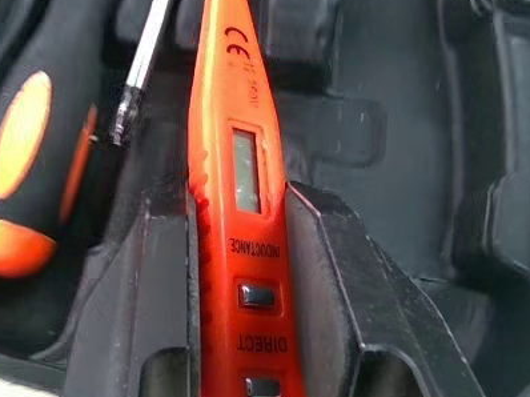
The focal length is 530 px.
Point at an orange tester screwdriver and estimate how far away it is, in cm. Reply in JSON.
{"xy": [252, 385], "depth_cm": 7.8}
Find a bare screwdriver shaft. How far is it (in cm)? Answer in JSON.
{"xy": [145, 52], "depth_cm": 13.4}
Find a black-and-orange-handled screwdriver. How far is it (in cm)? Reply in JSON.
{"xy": [32, 148], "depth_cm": 12.0}
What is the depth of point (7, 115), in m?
0.122
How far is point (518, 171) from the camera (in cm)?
11.4
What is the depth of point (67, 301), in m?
0.119
